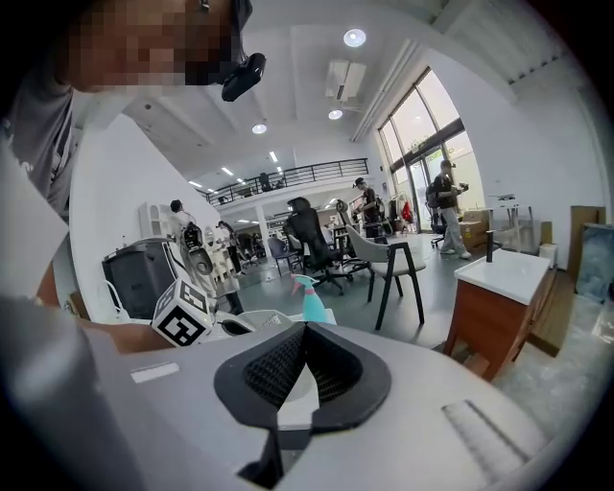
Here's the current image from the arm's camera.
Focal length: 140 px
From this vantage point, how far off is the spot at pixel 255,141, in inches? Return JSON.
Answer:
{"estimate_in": 214.1}
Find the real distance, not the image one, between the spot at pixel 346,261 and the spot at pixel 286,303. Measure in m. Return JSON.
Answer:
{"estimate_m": 1.587}
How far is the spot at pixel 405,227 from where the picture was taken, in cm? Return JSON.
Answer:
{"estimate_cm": 427.3}
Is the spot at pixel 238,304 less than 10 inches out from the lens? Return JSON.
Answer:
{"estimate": false}
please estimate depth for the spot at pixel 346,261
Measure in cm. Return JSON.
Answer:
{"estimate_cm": 284.6}
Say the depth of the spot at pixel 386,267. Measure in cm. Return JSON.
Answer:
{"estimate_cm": 102.3}
